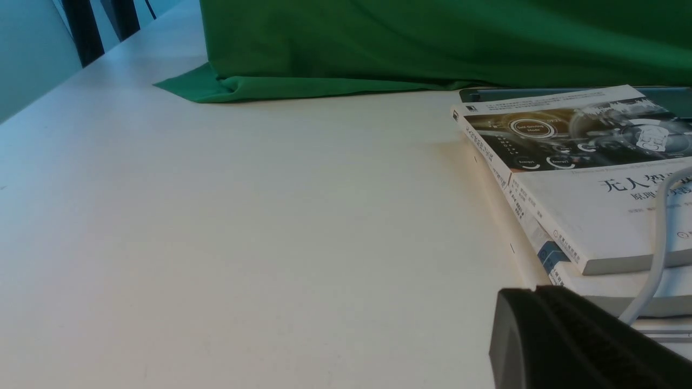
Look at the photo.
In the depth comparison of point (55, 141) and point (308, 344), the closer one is point (308, 344).
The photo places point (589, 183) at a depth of 338 millimetres.
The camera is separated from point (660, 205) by 313 millimetres.
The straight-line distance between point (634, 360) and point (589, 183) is 281 millimetres.
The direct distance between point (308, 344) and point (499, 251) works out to 148 millimetres.
